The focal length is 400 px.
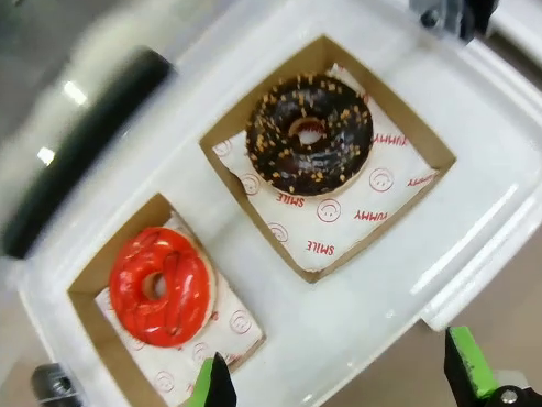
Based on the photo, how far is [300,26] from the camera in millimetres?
328

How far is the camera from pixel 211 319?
297 mm

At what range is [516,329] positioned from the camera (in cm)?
23.9

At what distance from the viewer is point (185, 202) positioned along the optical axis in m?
0.32

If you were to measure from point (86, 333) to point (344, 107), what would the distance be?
27.3cm

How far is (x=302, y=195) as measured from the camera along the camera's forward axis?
27.0 centimetres

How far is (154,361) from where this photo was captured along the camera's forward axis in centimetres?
30.4

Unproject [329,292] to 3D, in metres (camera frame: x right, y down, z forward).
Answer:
(0.041, 0.063, 0.277)

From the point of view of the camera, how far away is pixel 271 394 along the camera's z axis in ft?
0.89

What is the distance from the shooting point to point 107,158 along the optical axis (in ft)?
1.18

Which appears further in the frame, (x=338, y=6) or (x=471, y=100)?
(x=338, y=6)

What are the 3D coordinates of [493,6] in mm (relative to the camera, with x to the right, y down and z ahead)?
(152, -141, 224)

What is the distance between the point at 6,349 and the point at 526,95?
56.0cm

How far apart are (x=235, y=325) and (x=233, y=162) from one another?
0.401 feet

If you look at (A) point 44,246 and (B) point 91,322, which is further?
(A) point 44,246

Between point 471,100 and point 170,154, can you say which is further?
point 170,154

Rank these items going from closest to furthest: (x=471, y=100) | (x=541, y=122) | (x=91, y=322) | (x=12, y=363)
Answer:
(x=541, y=122)
(x=471, y=100)
(x=91, y=322)
(x=12, y=363)

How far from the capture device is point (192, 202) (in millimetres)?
319

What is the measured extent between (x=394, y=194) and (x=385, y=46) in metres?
0.12

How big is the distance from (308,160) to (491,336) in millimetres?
183

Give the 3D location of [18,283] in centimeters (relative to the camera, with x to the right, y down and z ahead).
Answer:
(-26.9, 7.9, 35.7)

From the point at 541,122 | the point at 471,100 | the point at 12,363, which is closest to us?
the point at 541,122

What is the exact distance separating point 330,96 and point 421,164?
0.266 ft
